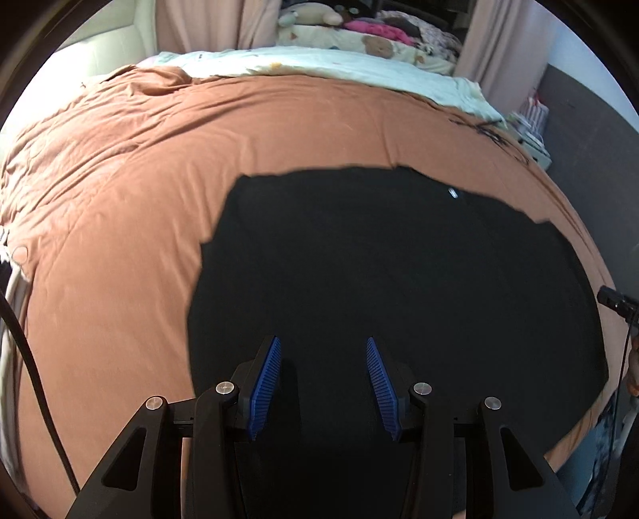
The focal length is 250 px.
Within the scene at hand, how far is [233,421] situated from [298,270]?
5.59 inches

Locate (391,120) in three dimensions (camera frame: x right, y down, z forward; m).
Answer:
(0.162, -0.355, 0.464)

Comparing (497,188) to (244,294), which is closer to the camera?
(244,294)

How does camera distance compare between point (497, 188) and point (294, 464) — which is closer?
point (294, 464)

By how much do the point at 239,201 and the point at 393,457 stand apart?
25.9 cm

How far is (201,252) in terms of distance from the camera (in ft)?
0.705

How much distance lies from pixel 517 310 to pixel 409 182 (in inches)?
8.31

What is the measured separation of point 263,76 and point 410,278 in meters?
0.769

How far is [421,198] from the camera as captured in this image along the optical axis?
28.0 centimetres

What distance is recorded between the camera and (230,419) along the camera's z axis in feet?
0.205

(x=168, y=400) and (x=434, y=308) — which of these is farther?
(x=434, y=308)

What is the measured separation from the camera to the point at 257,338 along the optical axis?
0.525 ft

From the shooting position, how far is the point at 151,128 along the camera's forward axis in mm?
357

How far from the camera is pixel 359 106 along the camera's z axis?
1.602ft

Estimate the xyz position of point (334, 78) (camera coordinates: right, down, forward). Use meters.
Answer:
(0.046, -0.639, 0.607)

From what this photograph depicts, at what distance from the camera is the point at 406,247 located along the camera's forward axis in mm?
232

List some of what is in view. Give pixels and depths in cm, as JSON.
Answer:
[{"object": "quilt", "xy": [320, 68], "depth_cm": 58.7}, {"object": "bed", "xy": [120, 200], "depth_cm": 24.3}]

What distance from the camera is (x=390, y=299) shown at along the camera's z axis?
0.640 ft
